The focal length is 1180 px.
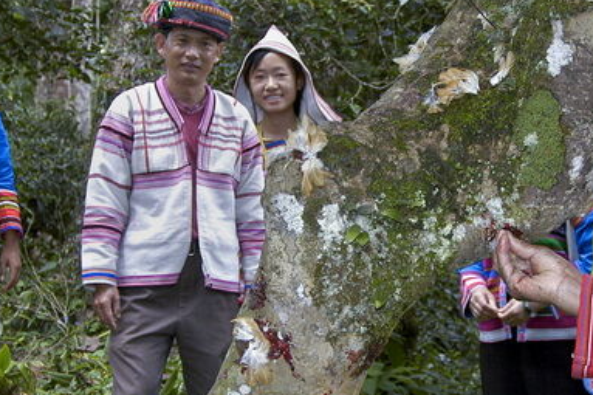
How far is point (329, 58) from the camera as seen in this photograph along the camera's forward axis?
21.6ft

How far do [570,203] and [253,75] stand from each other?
285 centimetres

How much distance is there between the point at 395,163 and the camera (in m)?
2.33

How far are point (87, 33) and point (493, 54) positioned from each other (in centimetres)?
586

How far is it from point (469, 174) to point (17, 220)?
3.11 m

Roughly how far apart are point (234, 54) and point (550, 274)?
4598 mm

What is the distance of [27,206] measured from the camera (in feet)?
26.6

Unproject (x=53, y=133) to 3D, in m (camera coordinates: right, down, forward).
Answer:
(-1.68, -0.43, 8.38)

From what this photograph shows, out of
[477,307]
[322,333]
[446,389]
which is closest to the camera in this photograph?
[322,333]

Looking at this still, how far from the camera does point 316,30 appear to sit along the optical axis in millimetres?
6624

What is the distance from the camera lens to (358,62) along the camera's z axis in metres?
6.71

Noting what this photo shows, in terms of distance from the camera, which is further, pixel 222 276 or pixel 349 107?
pixel 349 107

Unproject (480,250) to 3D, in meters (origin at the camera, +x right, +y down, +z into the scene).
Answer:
(0.38, 0.11, 2.40)

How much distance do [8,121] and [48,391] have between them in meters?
2.46

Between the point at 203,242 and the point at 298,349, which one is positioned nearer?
the point at 298,349

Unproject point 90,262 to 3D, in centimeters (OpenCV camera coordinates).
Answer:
(-78, 25, 454)

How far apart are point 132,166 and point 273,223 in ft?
7.80

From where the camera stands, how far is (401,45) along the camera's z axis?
6682 mm

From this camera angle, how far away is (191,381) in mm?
4770

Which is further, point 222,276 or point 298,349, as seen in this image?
point 222,276

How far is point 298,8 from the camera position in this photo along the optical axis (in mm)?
6703

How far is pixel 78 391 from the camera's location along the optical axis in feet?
20.7

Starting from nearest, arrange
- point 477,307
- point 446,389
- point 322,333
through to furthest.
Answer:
1. point 322,333
2. point 477,307
3. point 446,389
